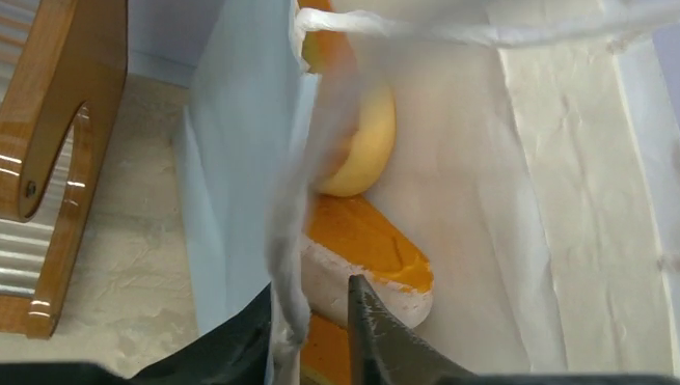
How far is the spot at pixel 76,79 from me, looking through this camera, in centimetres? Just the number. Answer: 18.3
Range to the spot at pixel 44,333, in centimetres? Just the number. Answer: 25.1
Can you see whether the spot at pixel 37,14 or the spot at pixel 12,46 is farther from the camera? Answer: spot at pixel 12,46
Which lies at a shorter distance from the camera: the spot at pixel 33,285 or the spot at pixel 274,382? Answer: spot at pixel 274,382
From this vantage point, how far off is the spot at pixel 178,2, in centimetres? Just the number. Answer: 29.4
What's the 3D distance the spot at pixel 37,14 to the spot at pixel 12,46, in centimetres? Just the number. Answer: 19.4
